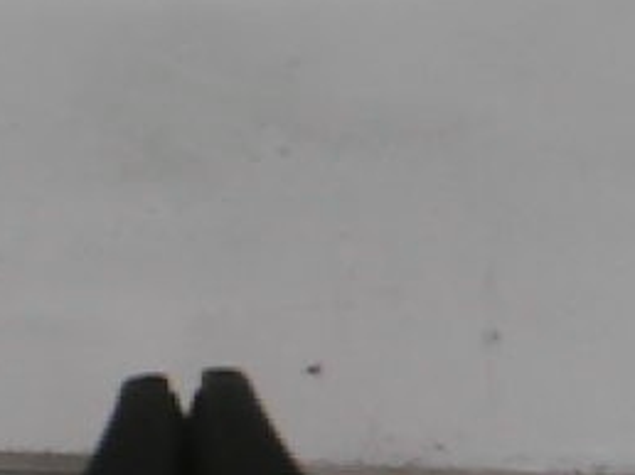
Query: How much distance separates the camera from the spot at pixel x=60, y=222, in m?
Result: Relative to the camera, the spot at pixel x=60, y=222 sits at a depth of 0.182 m.
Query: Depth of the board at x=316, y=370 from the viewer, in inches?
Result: Seen from the camera, the board at x=316, y=370 lies at a depth of 7.0 in.
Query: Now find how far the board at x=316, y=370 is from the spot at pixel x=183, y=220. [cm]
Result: The direct distance between the spot at pixel x=183, y=220 and the board at x=316, y=370 works out to 3.0 cm.
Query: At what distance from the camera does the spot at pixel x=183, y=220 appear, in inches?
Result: From the viewpoint of this photo, the spot at pixel x=183, y=220 is 7.2 in away.
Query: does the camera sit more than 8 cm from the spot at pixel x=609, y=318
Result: yep
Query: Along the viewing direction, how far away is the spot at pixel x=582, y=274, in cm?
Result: From the lens, the spot at pixel x=582, y=274 is about 18.2 cm away.
